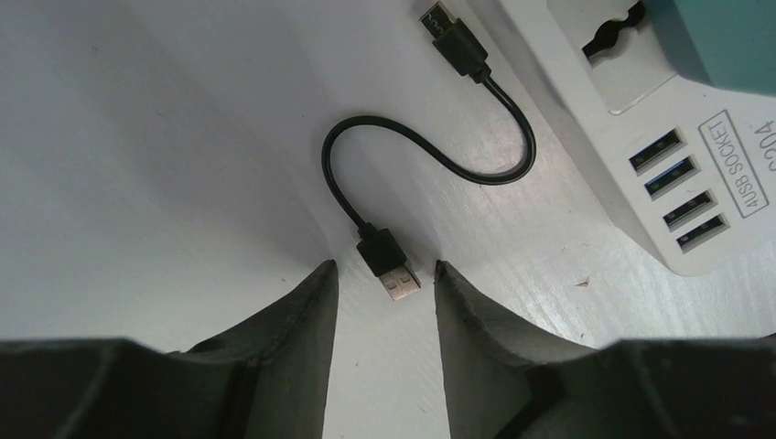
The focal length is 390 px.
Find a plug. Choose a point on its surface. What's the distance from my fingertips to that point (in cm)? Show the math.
Where the fingertips would meet: pixel (385, 268), depth ≈ 14.9 cm
Plug: pixel (378, 247), depth ≈ 14.2 cm
Forward = object depth - fingertip depth = 14.2 - 14.9 = -0.7 cm
Right of the fingertips ≈ -0.3 cm
Down from the fingertips ≈ -0.8 cm
Total distance = sqrt(forward^2 + right^2 + down^2) = sqrt((-0.7)^2 + (-0.3)^2 + (-0.8)^2) = 1.1 cm
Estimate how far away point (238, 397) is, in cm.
5.2
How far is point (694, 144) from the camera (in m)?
0.099
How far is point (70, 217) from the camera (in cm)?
14.2
